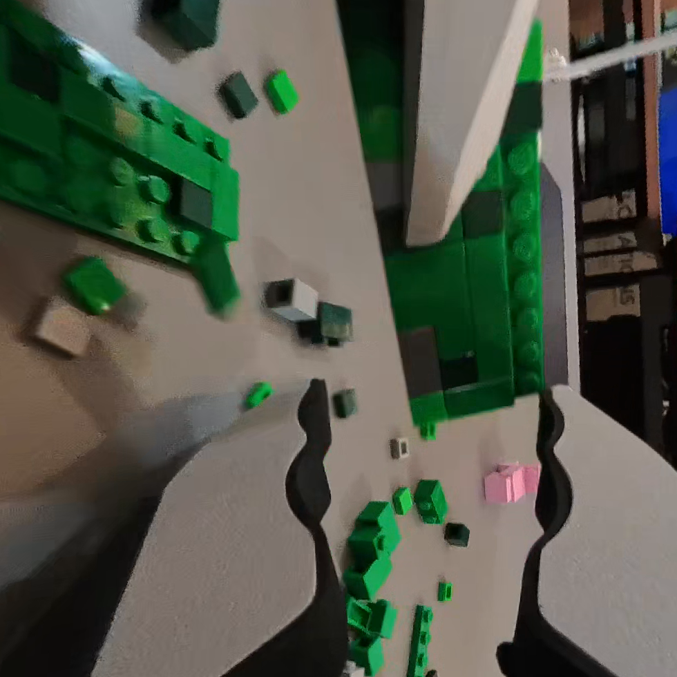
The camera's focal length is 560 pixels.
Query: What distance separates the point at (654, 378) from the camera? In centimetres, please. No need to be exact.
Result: 143 centimetres
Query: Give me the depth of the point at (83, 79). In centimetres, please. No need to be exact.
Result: 11 centimetres
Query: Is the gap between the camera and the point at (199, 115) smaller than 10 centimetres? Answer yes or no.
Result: no
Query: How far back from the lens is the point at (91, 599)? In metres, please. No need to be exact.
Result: 0.07 metres
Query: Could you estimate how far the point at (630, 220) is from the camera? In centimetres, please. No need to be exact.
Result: 176 centimetres
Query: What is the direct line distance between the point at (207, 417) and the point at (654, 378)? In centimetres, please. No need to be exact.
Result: 159 centimetres
